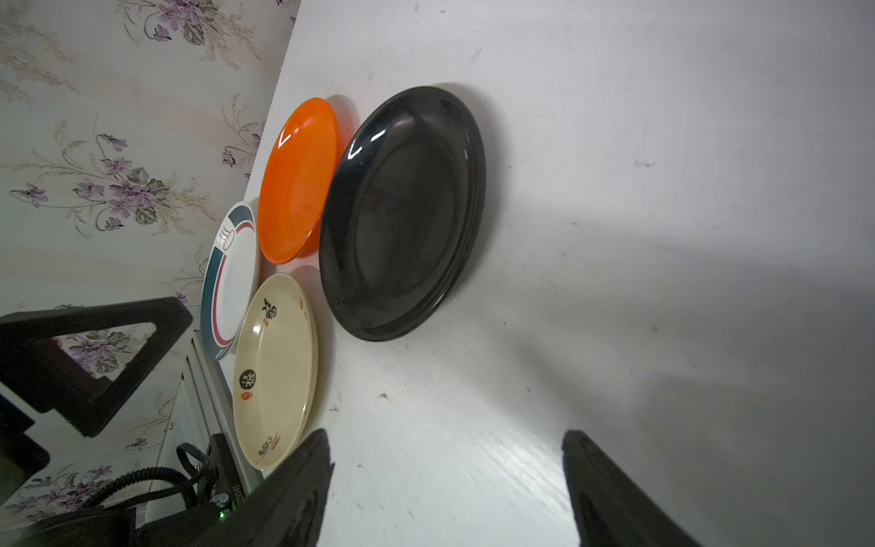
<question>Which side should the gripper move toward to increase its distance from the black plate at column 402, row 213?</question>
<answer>right</answer>
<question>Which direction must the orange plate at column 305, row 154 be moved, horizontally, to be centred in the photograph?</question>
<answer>right</answer>
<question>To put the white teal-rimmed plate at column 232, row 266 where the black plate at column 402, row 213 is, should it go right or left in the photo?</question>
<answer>right</answer>
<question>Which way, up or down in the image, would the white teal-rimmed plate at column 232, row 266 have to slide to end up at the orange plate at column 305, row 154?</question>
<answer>up</answer>
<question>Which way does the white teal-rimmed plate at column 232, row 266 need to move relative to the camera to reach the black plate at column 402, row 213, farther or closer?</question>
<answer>closer</answer>
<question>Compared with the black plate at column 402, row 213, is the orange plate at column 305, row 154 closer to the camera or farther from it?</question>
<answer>farther</answer>
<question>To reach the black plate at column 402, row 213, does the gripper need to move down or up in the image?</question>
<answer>up</answer>
